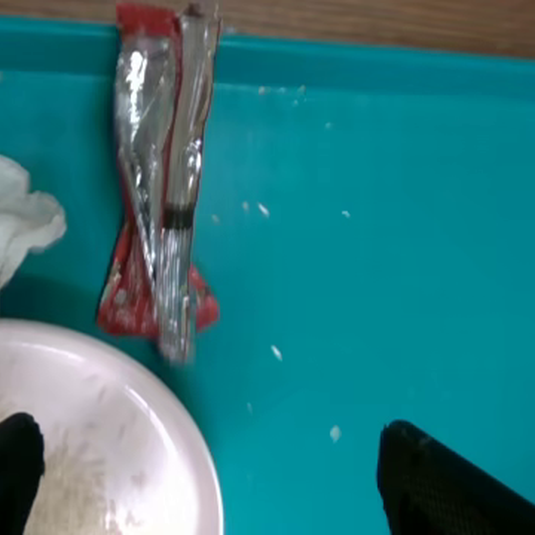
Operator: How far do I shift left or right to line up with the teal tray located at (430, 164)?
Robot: 4.3 inches right
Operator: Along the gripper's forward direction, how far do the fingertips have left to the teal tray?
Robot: 6.6 inches
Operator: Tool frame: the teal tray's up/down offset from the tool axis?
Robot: 0.5 inches up
